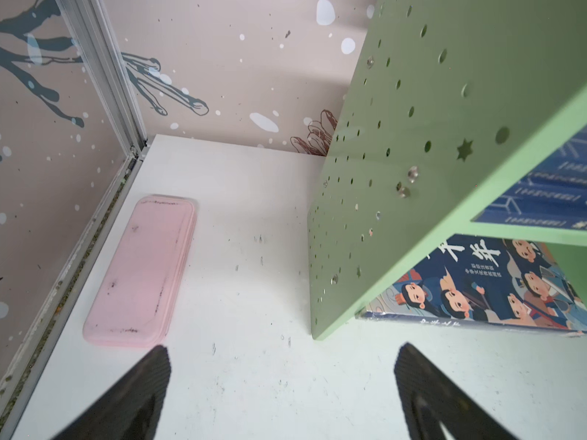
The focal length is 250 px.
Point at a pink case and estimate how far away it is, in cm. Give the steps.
Position in the image: (130, 314)
Endpoints: (111, 260), (178, 288)
Span in the image = sqrt((178 - 111)**2 + (288 - 260)**2) = 73 px
Physical span ~ 9.5 cm
Distance = focal length * physical span / span in the image = 250 * 9.5 / 73 = 32.5 cm
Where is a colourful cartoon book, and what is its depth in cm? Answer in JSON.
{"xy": [485, 281], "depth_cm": 24.9}
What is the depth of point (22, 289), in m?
0.322
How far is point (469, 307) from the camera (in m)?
0.231
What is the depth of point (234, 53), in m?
0.423
